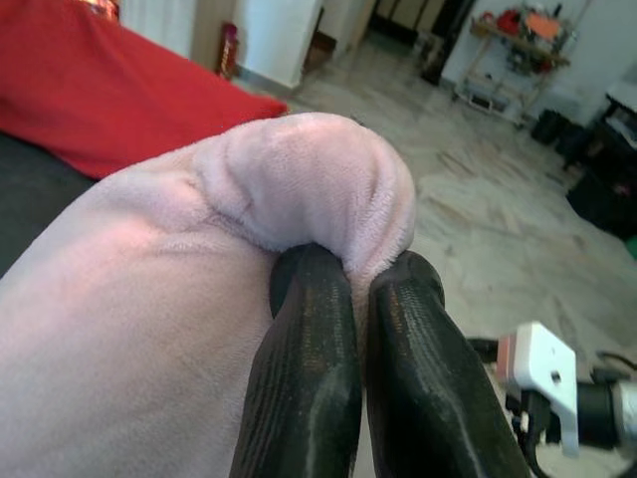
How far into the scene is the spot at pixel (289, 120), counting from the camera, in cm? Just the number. 9.1
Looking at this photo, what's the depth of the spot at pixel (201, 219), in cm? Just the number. 10.1
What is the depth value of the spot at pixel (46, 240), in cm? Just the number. 10.3
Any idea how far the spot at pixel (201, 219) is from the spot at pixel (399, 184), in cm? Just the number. 5.0
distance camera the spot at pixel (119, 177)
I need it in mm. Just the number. 110
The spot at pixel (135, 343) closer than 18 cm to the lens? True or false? True
